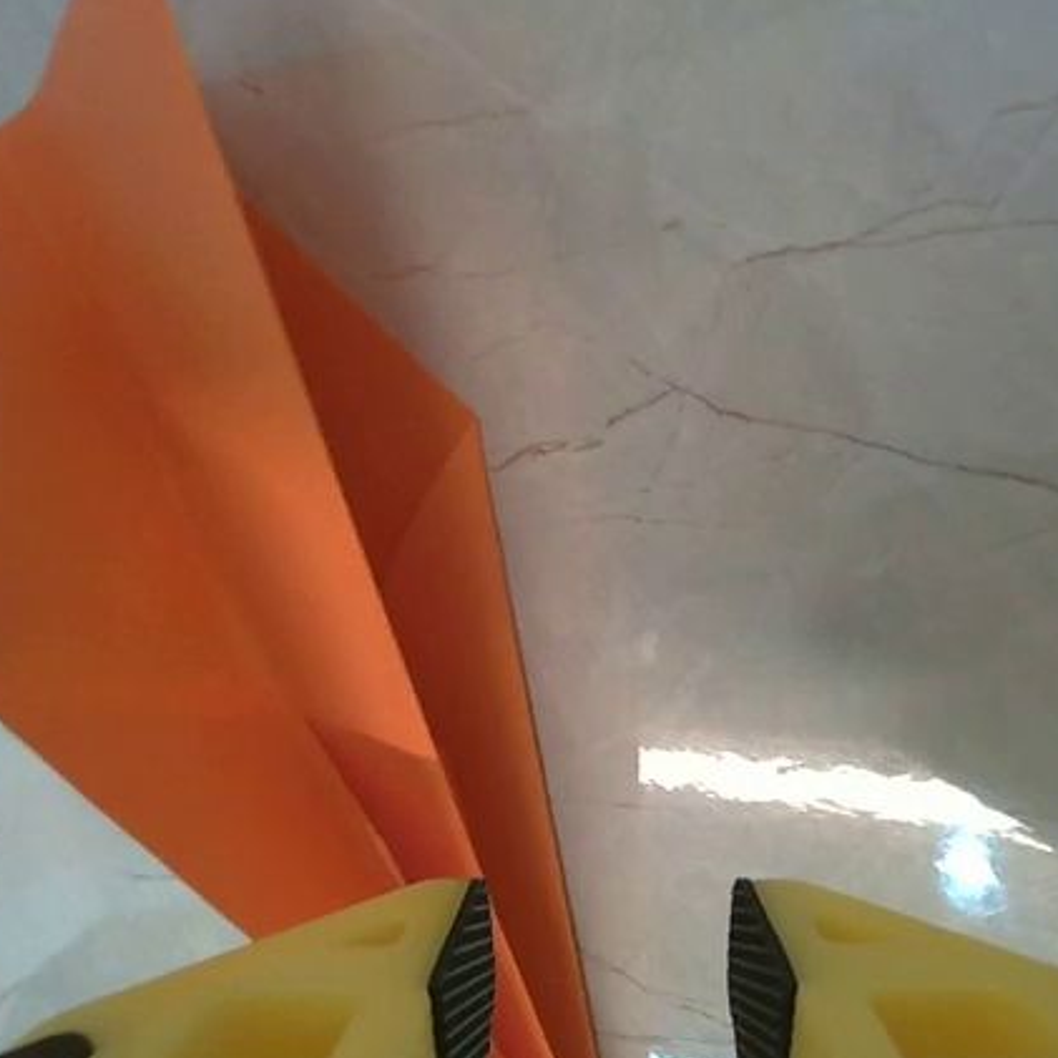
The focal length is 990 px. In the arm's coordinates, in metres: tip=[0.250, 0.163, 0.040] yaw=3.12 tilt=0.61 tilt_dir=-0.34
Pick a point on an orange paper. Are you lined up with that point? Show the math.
Orange paper: at (239, 601)
Going straight down, the gripper lands at: (757, 785)
Gap right in the picture ~ -0.072 m
Gap up in the picture ~ 0.015 m
Picture right, in the arm's axes = (cos(yaw), sin(yaw)) = (cos(3.12), sin(3.12)) = (-1.000, 0.022)
Picture up, in the arm's axes = (-sin(yaw), cos(yaw)) = (-0.022, -1.000)
Move = gap right * picture right + gap up * picture up = -0.072 * (-1.000, 0.022) + 0.015 * (-0.022, -1.000) = (0.072, -0.017) m
Goal = tip + move = (0.250, 0.163) + (0.072, -0.017) = (0.322, 0.146) m
Distance to move = sqrt(0.072**2 + (-0.017)**2) = 0.074 m
Lined up (within 0.02 m)? 0.074 >= 0.02, so no
